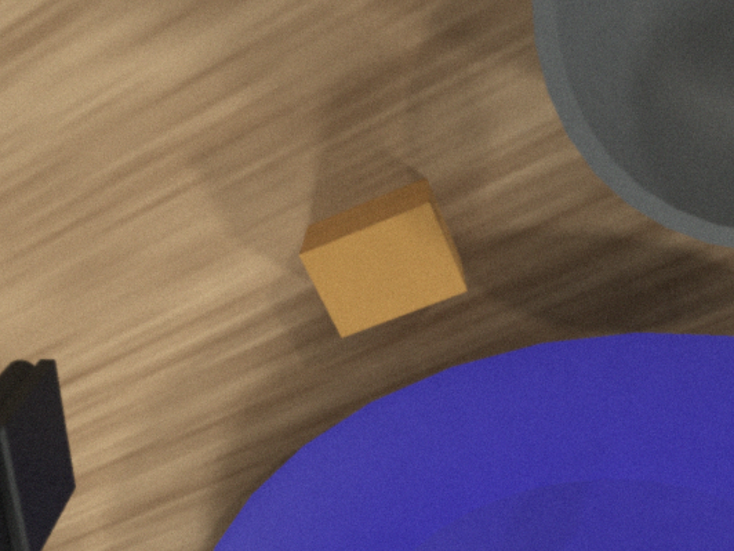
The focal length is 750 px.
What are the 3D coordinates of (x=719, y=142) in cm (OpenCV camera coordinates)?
(5.7, -2.2, 12.3)

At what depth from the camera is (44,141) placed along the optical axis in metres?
0.14

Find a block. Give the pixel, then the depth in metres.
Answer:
(382, 258), 0.129 metres

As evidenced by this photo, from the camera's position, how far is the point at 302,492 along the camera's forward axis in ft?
0.50

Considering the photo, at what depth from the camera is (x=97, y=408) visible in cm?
16.2

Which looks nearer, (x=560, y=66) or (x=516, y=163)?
(x=560, y=66)

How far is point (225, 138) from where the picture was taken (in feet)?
0.45

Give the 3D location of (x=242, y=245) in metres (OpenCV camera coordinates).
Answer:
(-0.024, -0.006, 0.145)

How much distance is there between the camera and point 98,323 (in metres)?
0.15

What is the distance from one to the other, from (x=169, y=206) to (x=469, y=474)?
0.08 m

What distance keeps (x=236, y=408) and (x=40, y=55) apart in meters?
0.08

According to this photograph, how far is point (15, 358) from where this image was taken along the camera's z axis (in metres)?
0.16

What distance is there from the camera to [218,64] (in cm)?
13.1

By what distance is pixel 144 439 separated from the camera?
16.5 cm

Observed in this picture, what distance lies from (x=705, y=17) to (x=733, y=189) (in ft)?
0.09

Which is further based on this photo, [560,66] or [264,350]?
[264,350]

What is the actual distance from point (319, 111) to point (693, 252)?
0.244 feet
